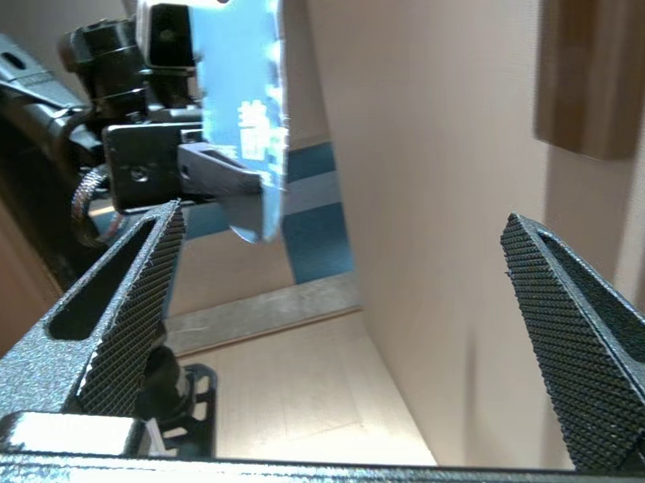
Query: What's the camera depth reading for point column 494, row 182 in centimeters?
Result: 44.8 centimeters
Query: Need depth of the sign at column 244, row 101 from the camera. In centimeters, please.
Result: 21.0 centimeters
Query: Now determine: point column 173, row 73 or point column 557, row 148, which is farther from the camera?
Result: Point column 557, row 148
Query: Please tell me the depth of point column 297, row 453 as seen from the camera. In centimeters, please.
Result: 113.4 centimeters
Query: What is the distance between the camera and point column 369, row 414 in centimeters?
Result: 116.2 centimeters
